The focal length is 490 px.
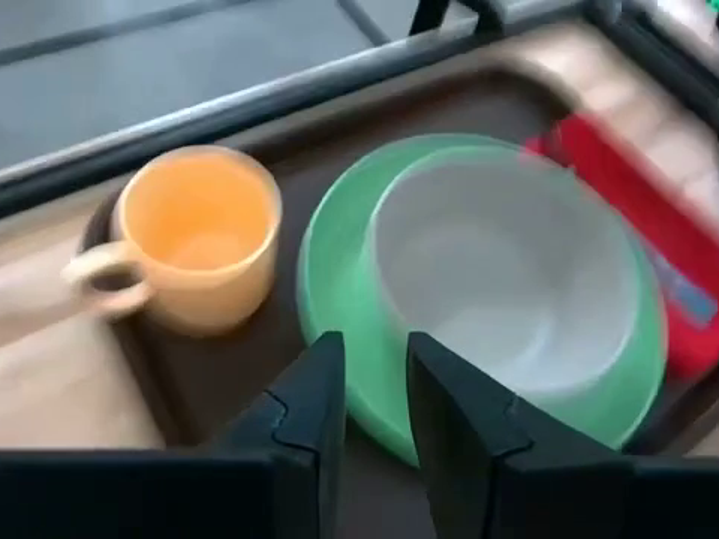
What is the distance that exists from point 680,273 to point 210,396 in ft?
1.261

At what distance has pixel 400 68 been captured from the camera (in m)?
0.479

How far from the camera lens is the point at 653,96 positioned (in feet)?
1.833

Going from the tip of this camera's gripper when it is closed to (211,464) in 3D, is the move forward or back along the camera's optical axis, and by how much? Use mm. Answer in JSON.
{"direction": "back", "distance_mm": 75}

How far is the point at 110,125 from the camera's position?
4.809 feet

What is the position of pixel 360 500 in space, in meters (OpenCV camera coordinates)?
(0.000, 0.142, 0.295)

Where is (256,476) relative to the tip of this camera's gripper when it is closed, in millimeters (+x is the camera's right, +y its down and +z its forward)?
(-13, -4, -73)

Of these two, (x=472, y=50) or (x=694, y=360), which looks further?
(x=472, y=50)

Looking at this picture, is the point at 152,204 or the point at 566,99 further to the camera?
the point at 566,99

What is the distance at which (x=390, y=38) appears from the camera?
1916mm

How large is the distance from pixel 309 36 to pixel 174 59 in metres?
0.511

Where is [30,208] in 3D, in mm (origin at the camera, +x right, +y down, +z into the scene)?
(-247, -45, 350)

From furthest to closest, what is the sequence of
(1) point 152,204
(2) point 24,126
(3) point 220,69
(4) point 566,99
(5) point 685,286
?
(3) point 220,69
(2) point 24,126
(4) point 566,99
(5) point 685,286
(1) point 152,204

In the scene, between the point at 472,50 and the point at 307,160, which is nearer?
the point at 307,160

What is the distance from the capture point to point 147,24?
171.9cm

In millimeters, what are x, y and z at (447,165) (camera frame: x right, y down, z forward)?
(61, -73, 343)

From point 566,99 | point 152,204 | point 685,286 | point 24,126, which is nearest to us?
point 152,204

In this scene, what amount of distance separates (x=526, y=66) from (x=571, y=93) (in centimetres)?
6.1

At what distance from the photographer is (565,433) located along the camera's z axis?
6.5cm

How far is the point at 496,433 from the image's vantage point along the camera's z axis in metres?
0.065

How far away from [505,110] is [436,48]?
0.094 metres

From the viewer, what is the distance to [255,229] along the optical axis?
1.000 feet

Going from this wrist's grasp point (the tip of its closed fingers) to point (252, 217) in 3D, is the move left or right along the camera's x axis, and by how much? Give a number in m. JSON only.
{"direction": "left", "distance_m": 0.072}

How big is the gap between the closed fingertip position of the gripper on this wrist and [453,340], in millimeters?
250

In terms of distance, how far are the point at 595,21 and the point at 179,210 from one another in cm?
55.9

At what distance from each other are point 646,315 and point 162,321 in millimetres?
336

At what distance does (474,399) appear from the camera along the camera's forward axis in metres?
0.075
